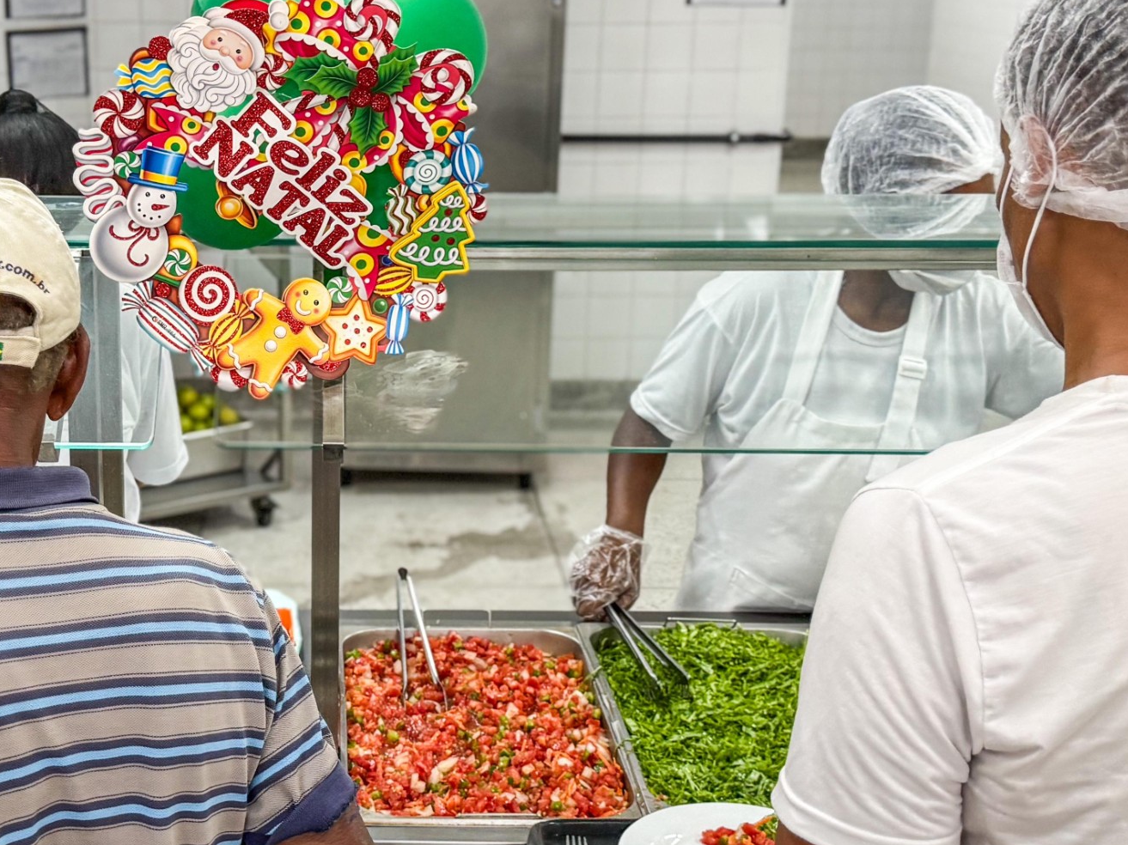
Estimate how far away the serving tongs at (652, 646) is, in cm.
236.5
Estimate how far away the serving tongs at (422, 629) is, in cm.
233.4
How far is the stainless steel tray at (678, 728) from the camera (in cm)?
233.8
